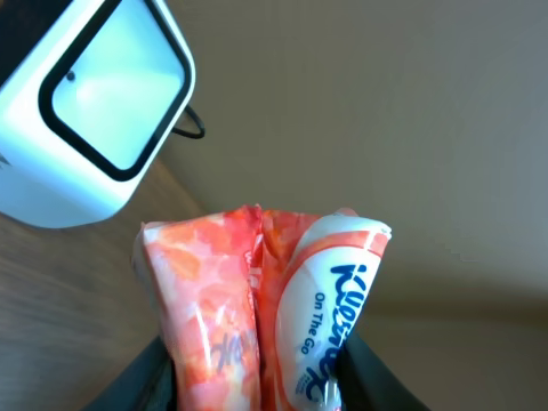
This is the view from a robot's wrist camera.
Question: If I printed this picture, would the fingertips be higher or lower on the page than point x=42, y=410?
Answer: Higher.

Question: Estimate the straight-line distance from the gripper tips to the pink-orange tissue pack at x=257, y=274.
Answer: 21 mm.

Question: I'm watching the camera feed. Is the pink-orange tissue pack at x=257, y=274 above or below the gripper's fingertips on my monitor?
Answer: Above.

